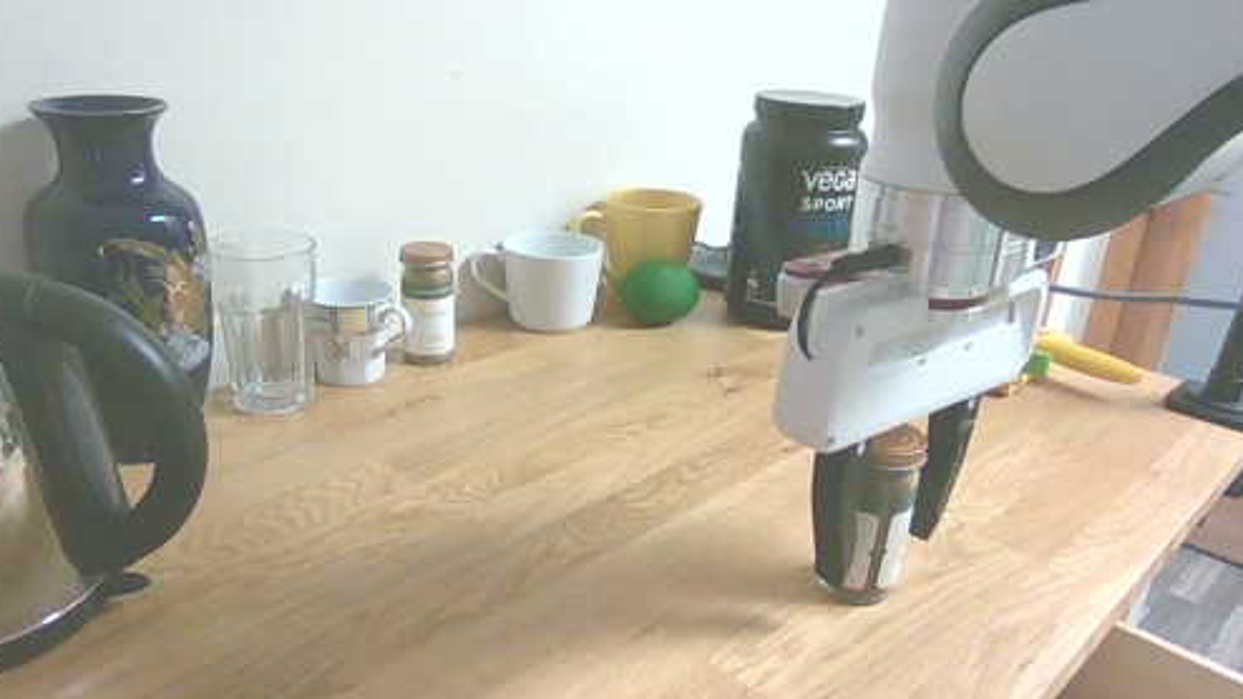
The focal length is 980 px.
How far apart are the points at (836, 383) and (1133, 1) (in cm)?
20.1
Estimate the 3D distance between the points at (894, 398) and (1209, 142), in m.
0.206
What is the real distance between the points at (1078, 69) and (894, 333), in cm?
17.8
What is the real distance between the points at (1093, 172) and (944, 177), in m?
0.127
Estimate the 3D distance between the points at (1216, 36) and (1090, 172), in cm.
5.3
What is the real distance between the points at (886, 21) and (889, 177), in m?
0.075
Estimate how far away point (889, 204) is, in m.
0.486
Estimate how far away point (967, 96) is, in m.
0.364
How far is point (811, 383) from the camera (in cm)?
47.9
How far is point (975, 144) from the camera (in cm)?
36.6
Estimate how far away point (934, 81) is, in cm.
45.4
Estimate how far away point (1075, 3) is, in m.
0.335
